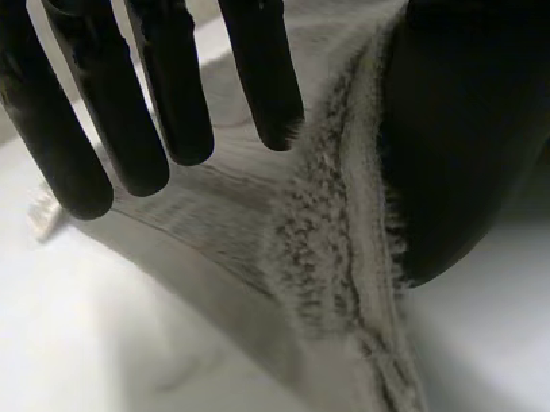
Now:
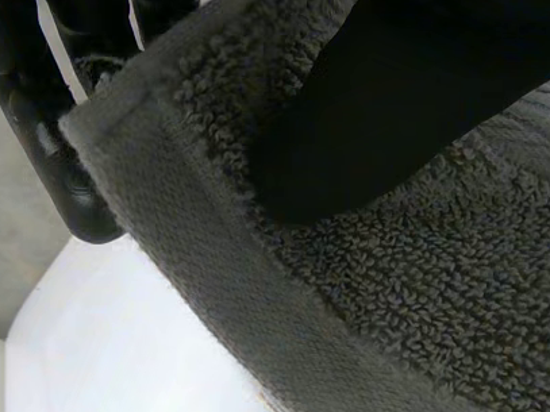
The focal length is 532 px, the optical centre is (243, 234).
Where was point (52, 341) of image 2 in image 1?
out of view
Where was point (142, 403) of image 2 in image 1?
out of view
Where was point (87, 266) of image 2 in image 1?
out of view
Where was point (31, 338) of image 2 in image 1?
out of view
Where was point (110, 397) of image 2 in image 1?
out of view
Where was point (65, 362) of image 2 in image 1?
out of view
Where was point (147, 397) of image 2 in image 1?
out of view
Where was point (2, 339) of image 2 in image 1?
out of view
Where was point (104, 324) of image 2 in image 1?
out of view
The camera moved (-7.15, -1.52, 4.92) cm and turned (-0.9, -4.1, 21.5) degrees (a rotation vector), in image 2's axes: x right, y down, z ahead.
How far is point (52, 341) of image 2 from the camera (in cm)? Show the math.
Match in image 1: out of view, so can't triangulate
Depth ≈ 48.2 cm
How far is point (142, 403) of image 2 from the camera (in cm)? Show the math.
Match in image 1: out of view, so can't triangulate
Depth ≈ 30.3 cm
